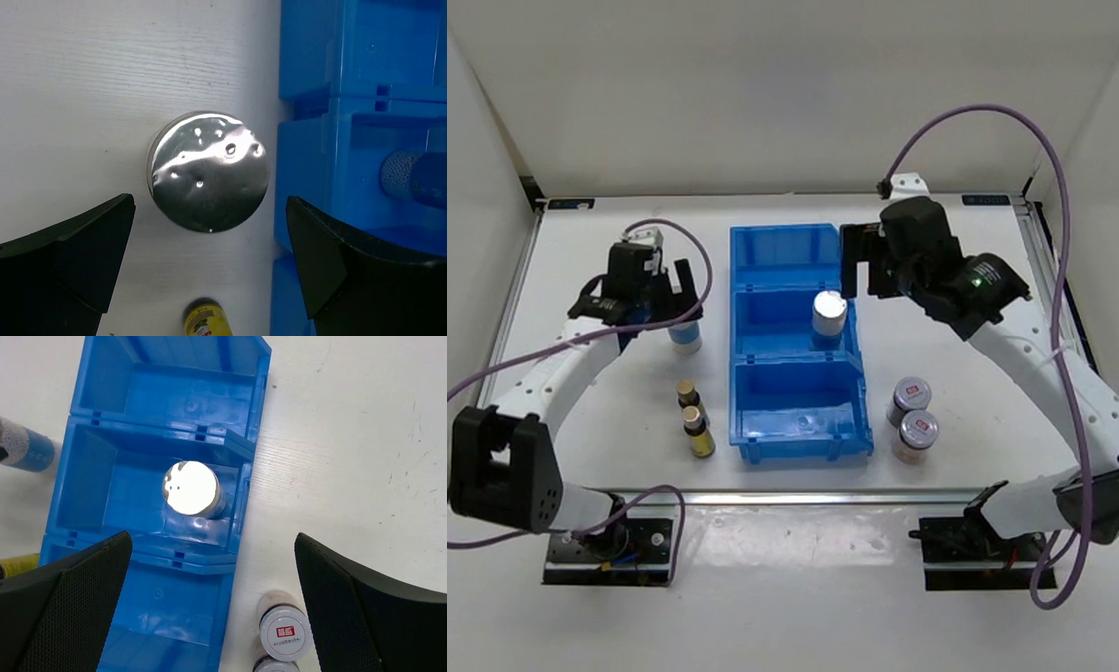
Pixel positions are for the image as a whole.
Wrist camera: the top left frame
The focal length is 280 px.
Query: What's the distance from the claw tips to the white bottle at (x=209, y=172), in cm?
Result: roughly 2.7cm
